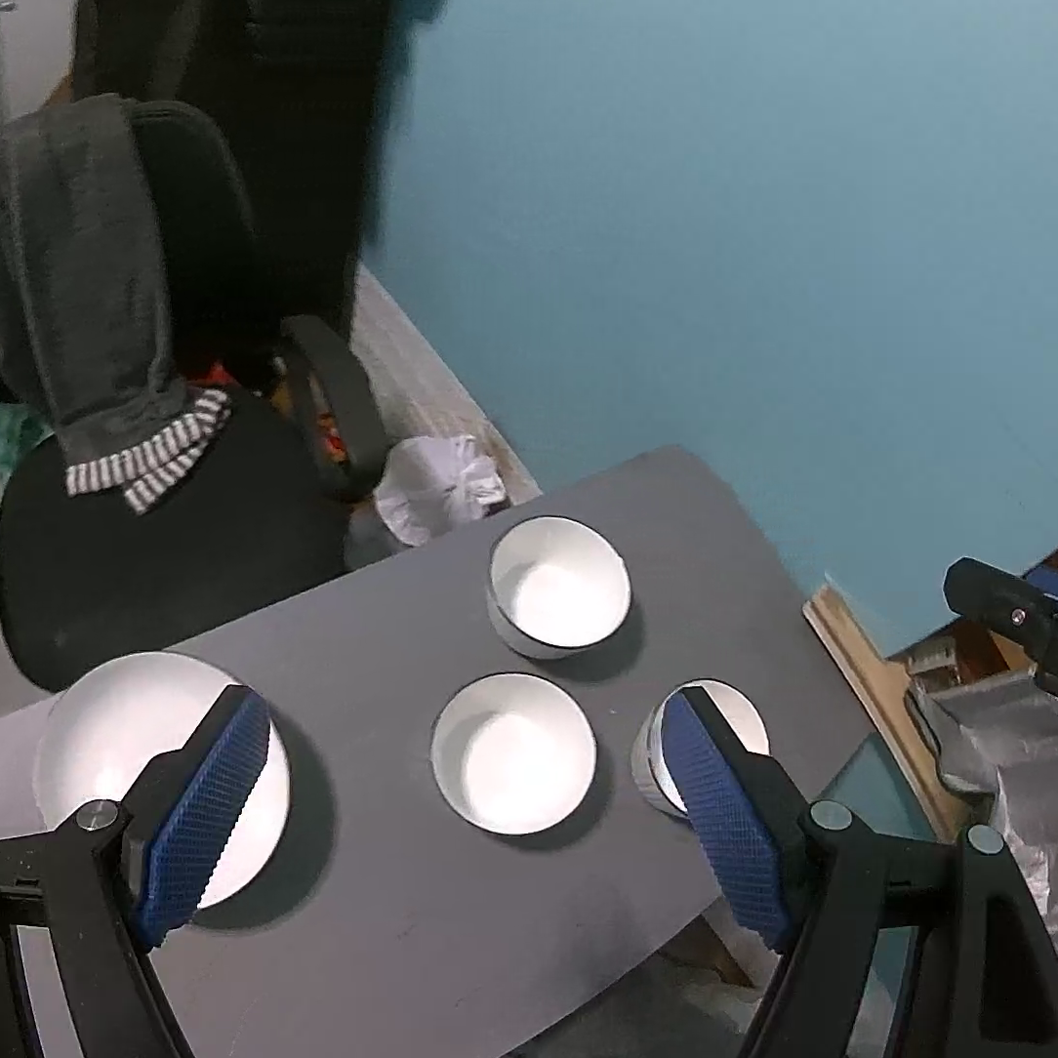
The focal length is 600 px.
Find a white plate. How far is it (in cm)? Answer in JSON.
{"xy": [137, 708], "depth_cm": 34.3}
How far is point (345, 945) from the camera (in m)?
0.31
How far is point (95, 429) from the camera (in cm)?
67.9
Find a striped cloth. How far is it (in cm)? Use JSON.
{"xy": [148, 469], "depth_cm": 68.4}
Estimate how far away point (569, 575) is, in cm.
46.9
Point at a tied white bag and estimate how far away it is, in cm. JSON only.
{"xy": [441, 483], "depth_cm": 89.8}
